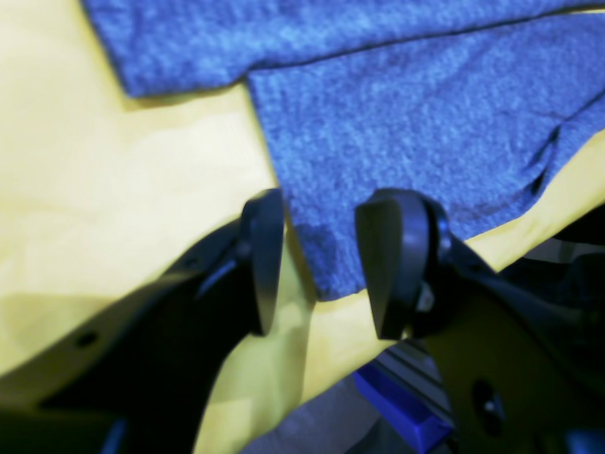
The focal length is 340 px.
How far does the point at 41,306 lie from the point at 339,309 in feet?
0.383

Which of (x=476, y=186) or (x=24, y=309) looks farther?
(x=476, y=186)

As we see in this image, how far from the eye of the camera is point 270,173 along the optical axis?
0.156m

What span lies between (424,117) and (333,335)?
0.124 m

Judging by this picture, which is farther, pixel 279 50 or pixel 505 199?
pixel 505 199

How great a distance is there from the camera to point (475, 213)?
0.191 m

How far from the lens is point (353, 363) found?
0.175 metres

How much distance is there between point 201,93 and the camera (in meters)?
0.144

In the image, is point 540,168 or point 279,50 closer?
point 279,50

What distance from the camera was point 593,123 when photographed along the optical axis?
0.704ft

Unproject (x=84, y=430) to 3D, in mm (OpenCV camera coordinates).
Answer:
(-26, 24, 43)

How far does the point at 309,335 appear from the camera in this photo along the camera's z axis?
6.51 inches

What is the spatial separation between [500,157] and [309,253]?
5.39 inches

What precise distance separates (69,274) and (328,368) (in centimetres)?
11.7

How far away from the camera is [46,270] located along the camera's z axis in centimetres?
12.9

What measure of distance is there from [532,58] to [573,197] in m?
0.096

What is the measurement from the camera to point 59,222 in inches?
5.12

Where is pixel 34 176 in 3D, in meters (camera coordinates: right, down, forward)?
(-0.090, -0.017, 0.127)

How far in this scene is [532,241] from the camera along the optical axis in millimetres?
212

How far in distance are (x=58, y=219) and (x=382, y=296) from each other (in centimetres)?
11.6

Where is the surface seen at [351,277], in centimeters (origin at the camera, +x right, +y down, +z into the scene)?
(2.4, 2.4, 16.5)
